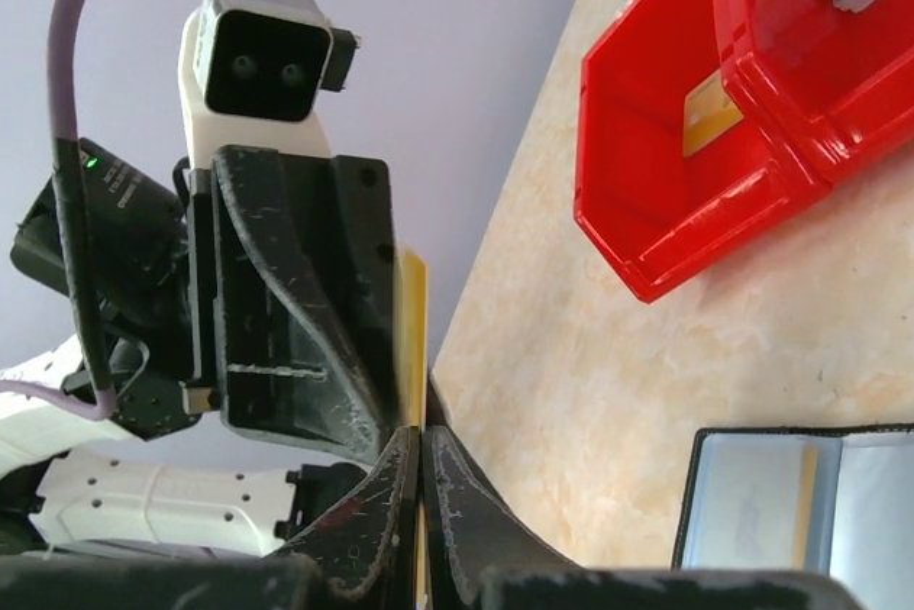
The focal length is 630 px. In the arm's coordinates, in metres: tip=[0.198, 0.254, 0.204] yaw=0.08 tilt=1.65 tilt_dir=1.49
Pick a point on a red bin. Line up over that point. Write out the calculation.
Red bin: pixel (652, 218)
Spot straight below the gripper: (900, 601)
Error right in the image: about 0.000 m
Error up in the image: about 0.243 m
Image right, in the arm's axes = (cos(yaw), sin(yaw)) = (cos(0.08), sin(0.08)) = (0.997, 0.080)
Image up, in the arm's axes = (-sin(yaw), cos(yaw)) = (-0.080, 0.997)
Move = error right * image right + error up * image up = 0.000 * (0.997, 0.080) + 0.243 * (-0.080, 0.997) = (-0.019, 0.242) m
New position = tip + move = (0.198, 0.254) + (-0.019, 0.242) = (0.179, 0.496) m
Length of the move = sqrt((-0.019)^2 + 0.242^2) = 0.243 m
Lined up to begin with (within 0.02 m)? 0.243 >= 0.02, so no
